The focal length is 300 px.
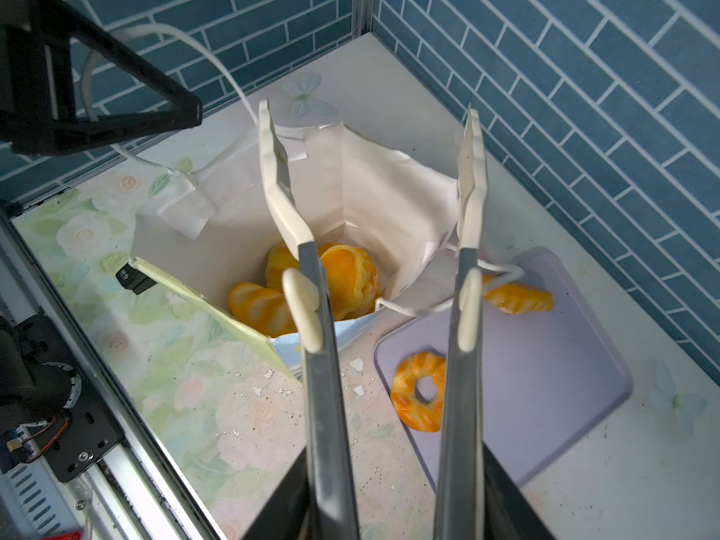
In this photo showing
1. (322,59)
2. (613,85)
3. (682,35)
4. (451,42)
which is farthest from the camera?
(322,59)

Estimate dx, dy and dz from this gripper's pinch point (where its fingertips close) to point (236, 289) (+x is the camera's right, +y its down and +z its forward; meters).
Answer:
(-0.137, -0.033, 0.244)

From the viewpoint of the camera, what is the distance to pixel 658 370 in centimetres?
48.6

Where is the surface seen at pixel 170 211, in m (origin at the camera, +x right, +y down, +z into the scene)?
(-0.139, -0.039, 0.243)

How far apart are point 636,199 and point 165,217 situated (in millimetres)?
617

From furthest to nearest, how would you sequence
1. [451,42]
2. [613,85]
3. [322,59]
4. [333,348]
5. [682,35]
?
[322,59]
[451,42]
[613,85]
[682,35]
[333,348]

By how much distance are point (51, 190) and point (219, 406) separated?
1.440ft

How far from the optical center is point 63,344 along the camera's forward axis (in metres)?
0.443

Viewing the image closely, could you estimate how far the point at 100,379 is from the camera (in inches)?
17.05

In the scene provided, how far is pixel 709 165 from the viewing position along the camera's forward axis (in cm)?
35.5

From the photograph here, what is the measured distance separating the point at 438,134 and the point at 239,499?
66.4cm

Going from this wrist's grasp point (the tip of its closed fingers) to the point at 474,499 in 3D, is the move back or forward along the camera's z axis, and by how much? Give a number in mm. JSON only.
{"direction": "back", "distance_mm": 32}

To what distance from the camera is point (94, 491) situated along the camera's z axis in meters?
0.394

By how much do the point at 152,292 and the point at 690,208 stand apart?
789mm

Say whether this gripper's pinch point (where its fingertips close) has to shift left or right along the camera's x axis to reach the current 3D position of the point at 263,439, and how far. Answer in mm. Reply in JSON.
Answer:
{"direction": "left", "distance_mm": 139}

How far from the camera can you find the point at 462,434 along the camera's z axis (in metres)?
0.066

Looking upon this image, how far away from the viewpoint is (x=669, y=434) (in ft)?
1.483

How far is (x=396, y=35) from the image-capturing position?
0.657 meters

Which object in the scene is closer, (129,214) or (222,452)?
(222,452)

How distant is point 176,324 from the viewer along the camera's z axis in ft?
1.525

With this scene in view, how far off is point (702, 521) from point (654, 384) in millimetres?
199

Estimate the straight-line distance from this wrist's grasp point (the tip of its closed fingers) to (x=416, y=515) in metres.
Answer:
0.407

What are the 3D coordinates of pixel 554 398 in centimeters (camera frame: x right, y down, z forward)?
(31.6, 19.6, 45.7)

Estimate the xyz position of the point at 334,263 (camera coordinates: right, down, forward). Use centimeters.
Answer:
(-2.6, -0.5, 33.4)

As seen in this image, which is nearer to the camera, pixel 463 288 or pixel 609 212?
pixel 463 288

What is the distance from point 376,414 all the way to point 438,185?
12.72 inches
